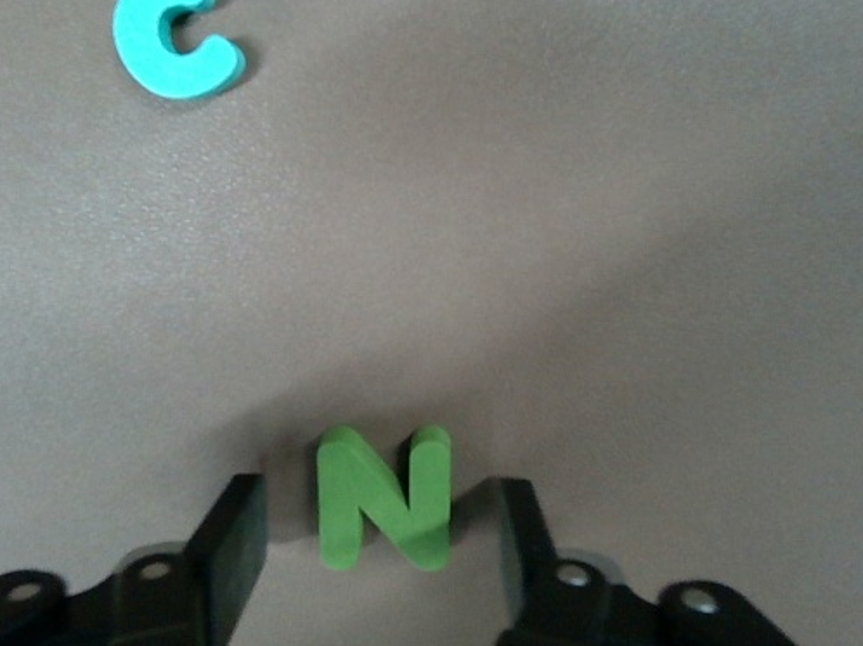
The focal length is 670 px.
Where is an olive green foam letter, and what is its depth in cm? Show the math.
Location: (357, 485)
Edges: (319, 498), (449, 498)
Size in the image = 449 - 319 = 130 px
Actual size: about 2.9 cm
Distance from the camera = focal length * actual size / size in the image = 670 * 2.9 / 130 = 14.9 cm
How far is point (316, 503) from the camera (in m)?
0.16
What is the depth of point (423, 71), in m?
0.14
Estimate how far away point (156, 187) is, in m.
0.14
